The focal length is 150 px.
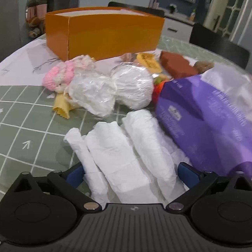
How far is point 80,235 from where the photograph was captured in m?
0.041

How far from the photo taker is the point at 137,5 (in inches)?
53.42

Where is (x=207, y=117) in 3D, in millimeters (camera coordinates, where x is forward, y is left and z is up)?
(131, -83, 9)

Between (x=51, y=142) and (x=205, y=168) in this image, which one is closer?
(x=205, y=168)

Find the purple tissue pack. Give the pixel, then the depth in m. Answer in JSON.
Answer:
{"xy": [207, 120], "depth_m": 0.131}

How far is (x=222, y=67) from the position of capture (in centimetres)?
15.7

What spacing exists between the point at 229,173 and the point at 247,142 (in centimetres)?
3.8

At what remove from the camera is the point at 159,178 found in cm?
13.2

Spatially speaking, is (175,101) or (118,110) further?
(118,110)

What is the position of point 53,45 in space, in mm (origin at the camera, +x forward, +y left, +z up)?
(304, 194, 213)

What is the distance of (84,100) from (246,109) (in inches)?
7.66

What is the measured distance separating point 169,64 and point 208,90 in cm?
17.1

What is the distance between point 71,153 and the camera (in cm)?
16.4

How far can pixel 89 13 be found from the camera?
14.52 inches

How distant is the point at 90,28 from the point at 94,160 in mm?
255

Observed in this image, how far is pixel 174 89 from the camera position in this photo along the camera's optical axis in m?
0.160

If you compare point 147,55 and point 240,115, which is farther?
point 147,55

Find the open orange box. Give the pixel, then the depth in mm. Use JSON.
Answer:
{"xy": [102, 33], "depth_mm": 265}

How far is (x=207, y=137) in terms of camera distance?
5.22 inches
